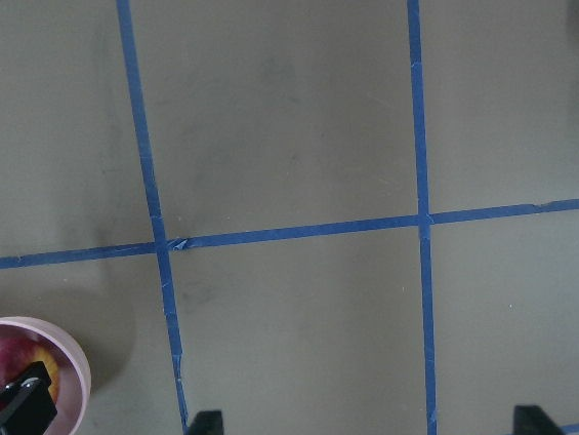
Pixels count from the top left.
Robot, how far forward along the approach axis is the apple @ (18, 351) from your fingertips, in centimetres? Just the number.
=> 21.0
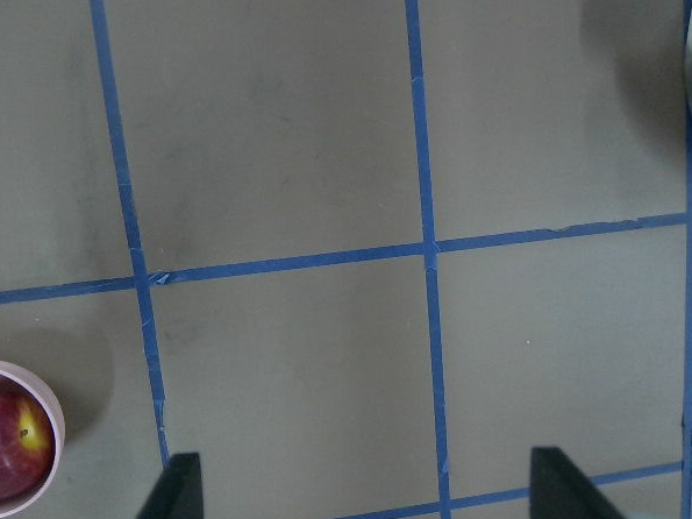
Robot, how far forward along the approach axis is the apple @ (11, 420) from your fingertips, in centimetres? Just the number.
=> 21.7
